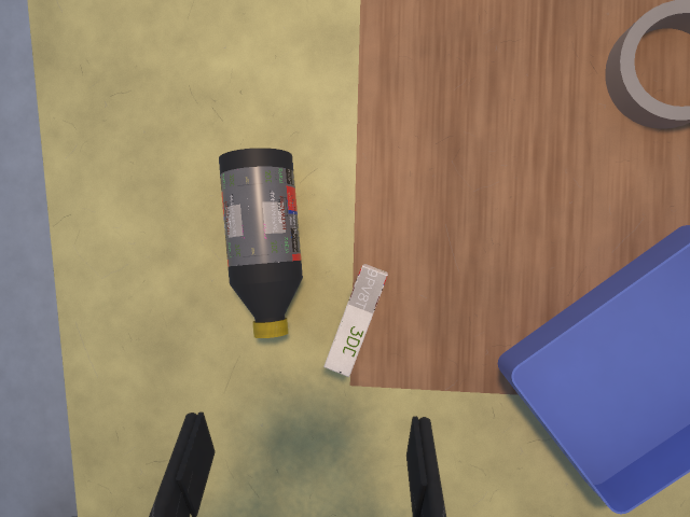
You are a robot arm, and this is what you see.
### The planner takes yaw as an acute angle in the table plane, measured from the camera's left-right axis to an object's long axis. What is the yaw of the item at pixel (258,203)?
85°

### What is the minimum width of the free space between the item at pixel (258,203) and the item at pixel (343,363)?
4cm

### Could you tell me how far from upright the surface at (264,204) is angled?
68°

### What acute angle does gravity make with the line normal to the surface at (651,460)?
90°

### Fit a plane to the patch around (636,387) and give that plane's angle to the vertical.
90°

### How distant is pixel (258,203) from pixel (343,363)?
14cm

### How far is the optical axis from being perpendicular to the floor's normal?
85°

